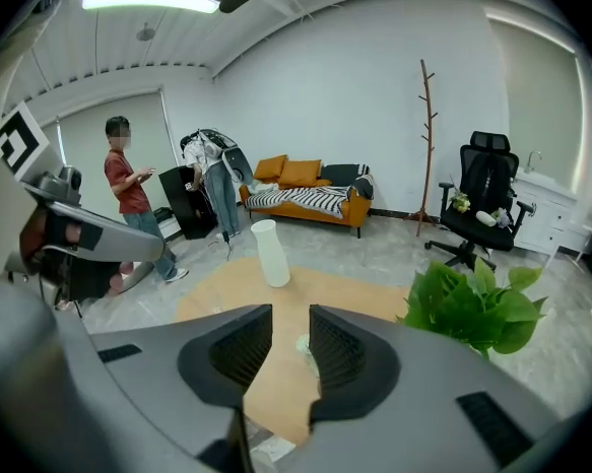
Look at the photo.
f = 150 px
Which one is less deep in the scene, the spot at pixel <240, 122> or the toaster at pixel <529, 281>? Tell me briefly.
No toaster in view, so I can't say.
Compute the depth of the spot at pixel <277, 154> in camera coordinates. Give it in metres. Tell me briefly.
Close to 2.20 m.
